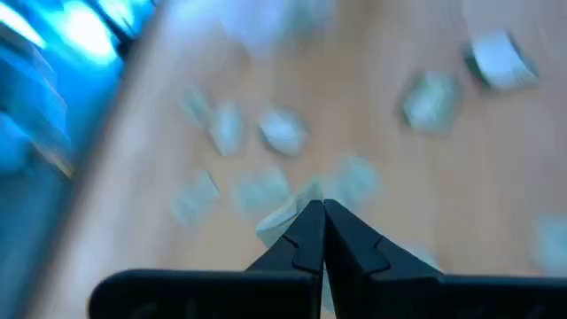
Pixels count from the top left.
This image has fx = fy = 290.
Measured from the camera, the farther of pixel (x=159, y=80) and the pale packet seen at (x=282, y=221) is pixel (x=159, y=80).
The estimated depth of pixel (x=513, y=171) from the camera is 21 centimeters.
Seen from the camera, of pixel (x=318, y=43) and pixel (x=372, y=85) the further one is pixel (x=318, y=43).
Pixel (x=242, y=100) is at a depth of 36 centimeters.
